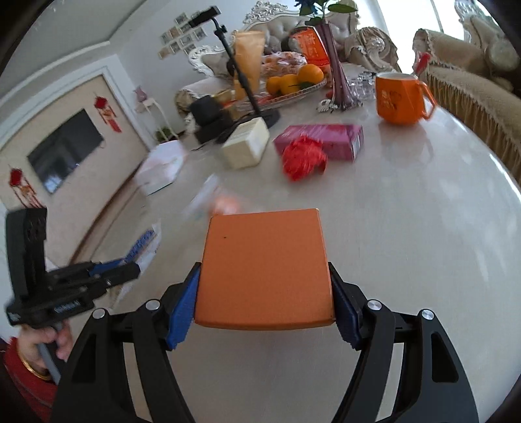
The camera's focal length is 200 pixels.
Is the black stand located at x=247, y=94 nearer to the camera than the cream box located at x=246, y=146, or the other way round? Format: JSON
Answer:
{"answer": "cream box"}
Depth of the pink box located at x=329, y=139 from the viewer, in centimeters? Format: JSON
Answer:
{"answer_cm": 22.9}
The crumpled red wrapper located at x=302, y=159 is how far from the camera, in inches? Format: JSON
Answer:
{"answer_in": 8.5}
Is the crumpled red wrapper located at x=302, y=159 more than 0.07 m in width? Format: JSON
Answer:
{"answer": false}
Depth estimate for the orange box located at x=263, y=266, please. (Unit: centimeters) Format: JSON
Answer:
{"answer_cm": 9.8}
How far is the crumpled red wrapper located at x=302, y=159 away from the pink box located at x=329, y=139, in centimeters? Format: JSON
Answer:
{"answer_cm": 5.2}
